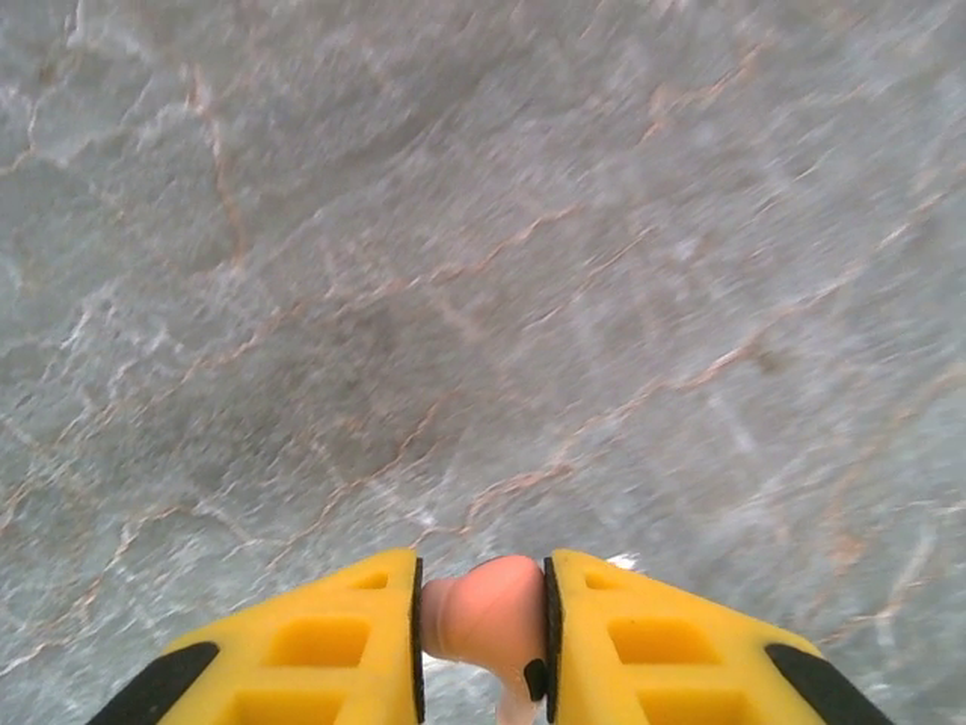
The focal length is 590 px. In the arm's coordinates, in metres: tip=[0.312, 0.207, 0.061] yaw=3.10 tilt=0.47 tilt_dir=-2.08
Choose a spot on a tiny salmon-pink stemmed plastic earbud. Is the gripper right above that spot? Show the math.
Tiny salmon-pink stemmed plastic earbud: at (480, 618)
Going straight down, the gripper lands at: (491, 579)
Gap right in the image: about -0.003 m
Gap up in the image: about -0.002 m
Image right, in the arm's axes = (cos(yaw), sin(yaw)) = (cos(3.10), sin(3.10)) = (-0.999, 0.042)
Image up, in the arm's axes = (-sin(yaw), cos(yaw)) = (-0.042, -0.999)
Move = gap right * image right + gap up * image up = -0.003 * (-0.999, 0.042) + (-0.002) * (-0.042, -0.999) = (0.003, 0.002) m
Target = tip + move = (0.312, 0.207) + (0.003, 0.002) = (0.315, 0.209) m
Distance to move = sqrt(0.003^2 + 0.002^2) = 0.004 m
Lined up (within 0.02 m)? 0.004 < 0.02, so yes
